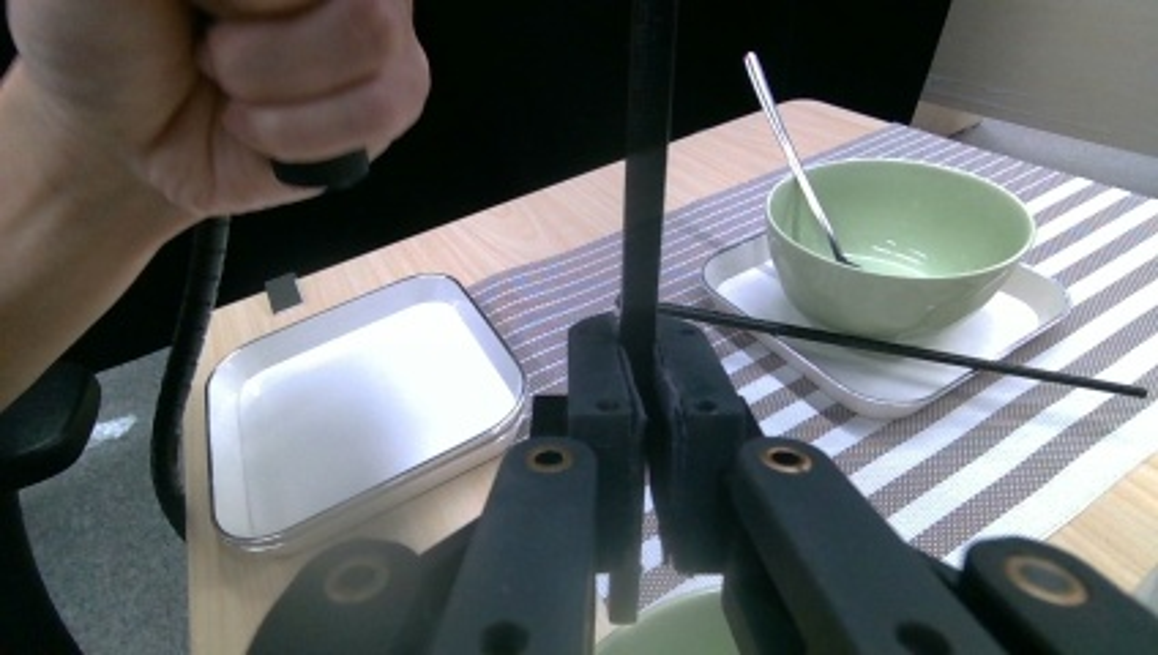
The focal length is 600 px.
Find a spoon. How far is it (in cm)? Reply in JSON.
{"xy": [749, 58], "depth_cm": 34.7}
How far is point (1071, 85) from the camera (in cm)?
132.7
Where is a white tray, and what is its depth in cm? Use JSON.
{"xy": [367, 402], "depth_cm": 32.6}
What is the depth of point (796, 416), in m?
0.29
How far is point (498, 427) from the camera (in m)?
0.27
